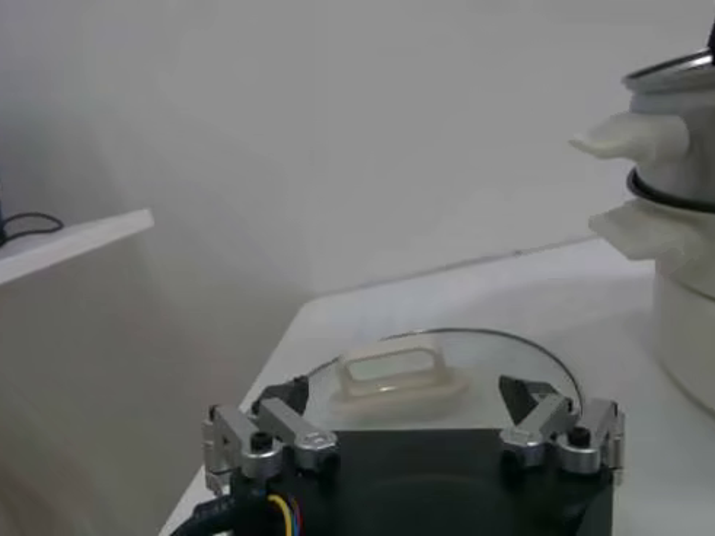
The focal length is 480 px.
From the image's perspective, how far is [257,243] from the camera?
2.433 feet

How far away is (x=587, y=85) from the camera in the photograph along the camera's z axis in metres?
0.599

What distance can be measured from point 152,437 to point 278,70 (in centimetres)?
68.9

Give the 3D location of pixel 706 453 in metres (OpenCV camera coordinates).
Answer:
(0.216, 0.115, 0.281)

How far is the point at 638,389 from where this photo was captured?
1.156ft

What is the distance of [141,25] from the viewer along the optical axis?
0.663 meters

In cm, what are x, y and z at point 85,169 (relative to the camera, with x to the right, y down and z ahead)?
(-41.2, -14.9, 74.3)

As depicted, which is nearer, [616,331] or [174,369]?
[616,331]

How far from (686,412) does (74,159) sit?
0.822 meters

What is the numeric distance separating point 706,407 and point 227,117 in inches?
25.25

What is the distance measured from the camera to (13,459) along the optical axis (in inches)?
38.24

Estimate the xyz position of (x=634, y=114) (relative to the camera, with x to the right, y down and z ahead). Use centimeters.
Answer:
(17.6, -9.8, 29.5)

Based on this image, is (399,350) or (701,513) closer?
(701,513)

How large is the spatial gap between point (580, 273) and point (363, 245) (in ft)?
0.995

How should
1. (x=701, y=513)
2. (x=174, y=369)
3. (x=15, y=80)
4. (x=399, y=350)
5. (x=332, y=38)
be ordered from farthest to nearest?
1. (x=174, y=369)
2. (x=15, y=80)
3. (x=332, y=38)
4. (x=399, y=350)
5. (x=701, y=513)

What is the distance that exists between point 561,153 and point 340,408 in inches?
18.03

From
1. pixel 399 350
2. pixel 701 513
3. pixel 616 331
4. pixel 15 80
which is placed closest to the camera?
pixel 701 513

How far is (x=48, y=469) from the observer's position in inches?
38.08

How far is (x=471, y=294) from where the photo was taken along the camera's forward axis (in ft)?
1.961

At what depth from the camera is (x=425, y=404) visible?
39.6 centimetres

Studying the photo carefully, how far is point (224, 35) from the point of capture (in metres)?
0.650

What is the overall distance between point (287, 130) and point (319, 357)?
1.067 ft

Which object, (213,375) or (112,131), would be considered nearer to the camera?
(112,131)
